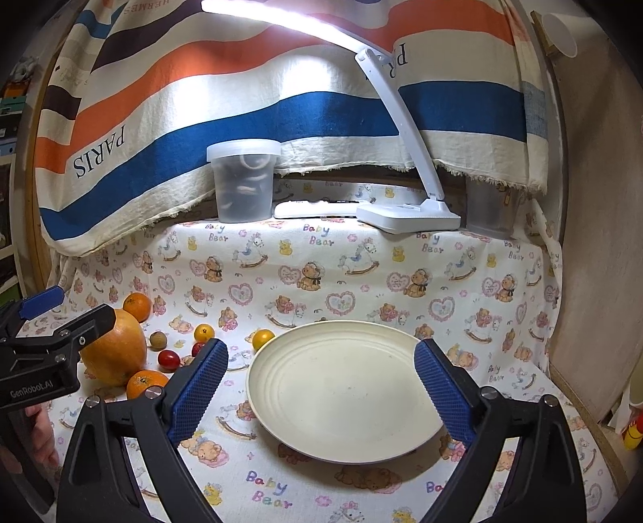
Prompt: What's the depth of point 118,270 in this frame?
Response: about 32.5 cm

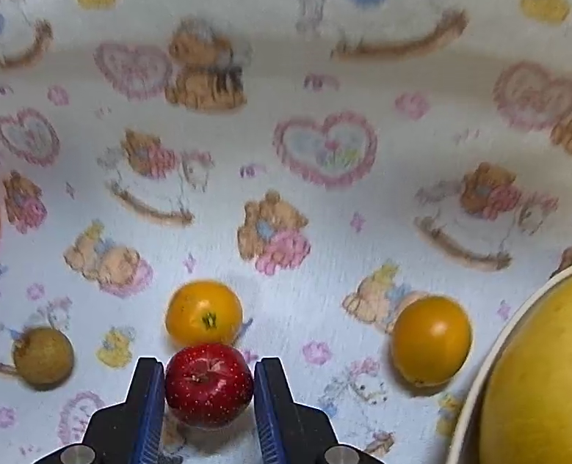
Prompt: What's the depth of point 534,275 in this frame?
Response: about 15.9 cm

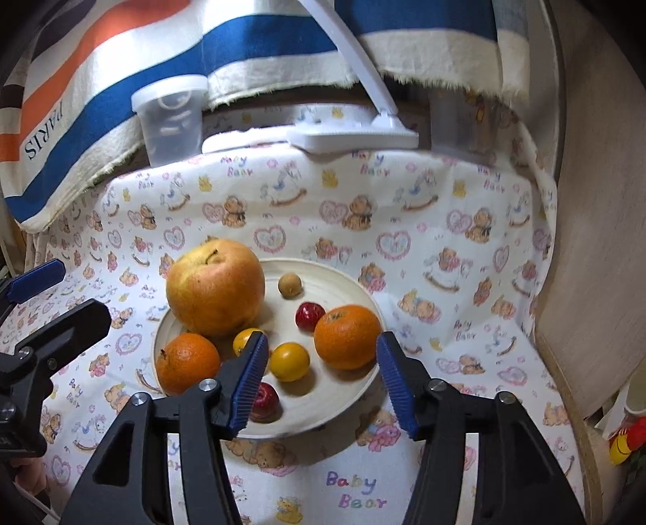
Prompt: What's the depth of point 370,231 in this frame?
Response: about 24.4 cm

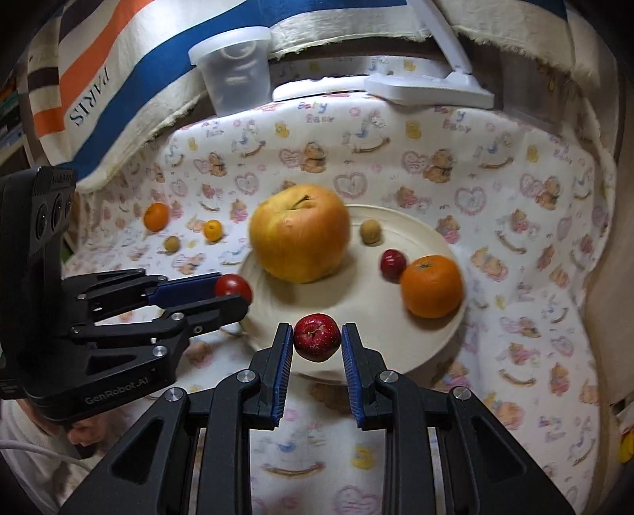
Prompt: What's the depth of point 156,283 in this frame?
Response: about 13.9 cm

